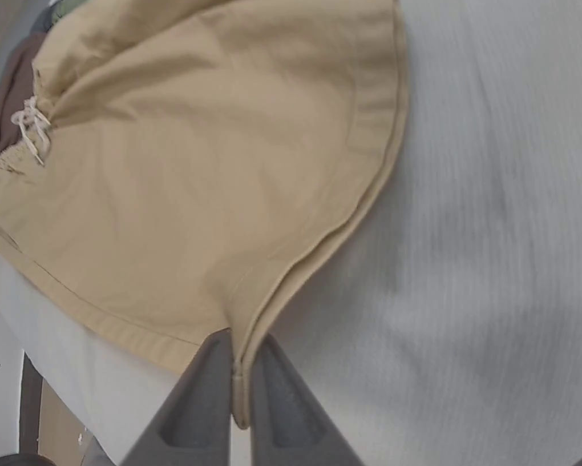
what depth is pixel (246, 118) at around 14.5 cm
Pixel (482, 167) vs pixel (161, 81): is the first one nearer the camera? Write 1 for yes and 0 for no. 1
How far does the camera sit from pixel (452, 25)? around 11.1 cm
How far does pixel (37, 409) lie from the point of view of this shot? around 85.9 cm
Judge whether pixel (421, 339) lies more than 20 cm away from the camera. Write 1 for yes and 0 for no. 0
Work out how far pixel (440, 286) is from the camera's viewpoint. around 10.6 cm
